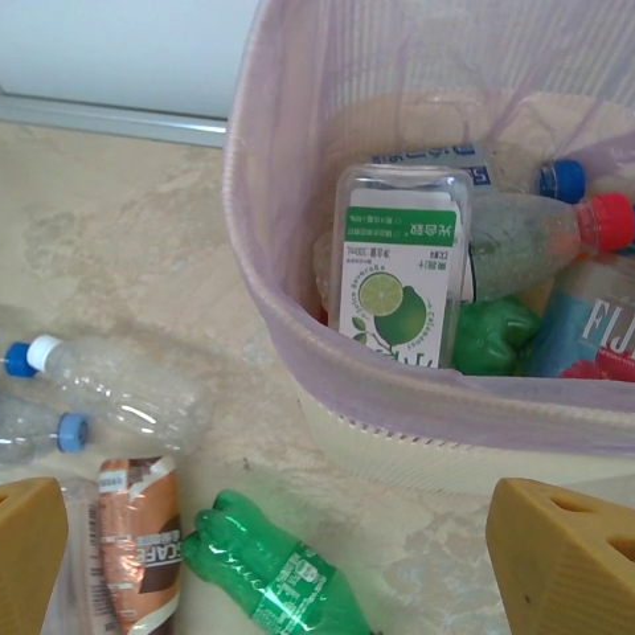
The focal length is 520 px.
Operator: Does a push to the right in the image carry the Fiji bottle at pixel (606,338) toward or away from the pink liner?
Robot: away from
Operator: Does a push to the right in the image carry the pink liner away from or toward the brown-labelled bottle at pixel (136,536)?
Robot: away from
Operator: Compared with the pink liner, does the red-capped bottle at pixel (527,238) need the focus ring turned more toward infinity?
Robot: yes
Operator: If the red-capped bottle at pixel (527,238) and the brown-labelled bottle at pixel (136,536) swapped places, which one would move rightward in the picture, the red-capped bottle at pixel (527,238) or the brown-labelled bottle at pixel (136,536)?
Robot: the brown-labelled bottle
Operator: If you counted objects on each side of the photo's vertical midline, which side's count, right or left, would leave out the Fiji bottle at pixel (606,338)?
Robot: left
Operator: Suppose the picture is rotated 270 degrees counterclockwise. Is the red-capped bottle at pixel (527,238) then in the top or bottom half?
Robot: bottom
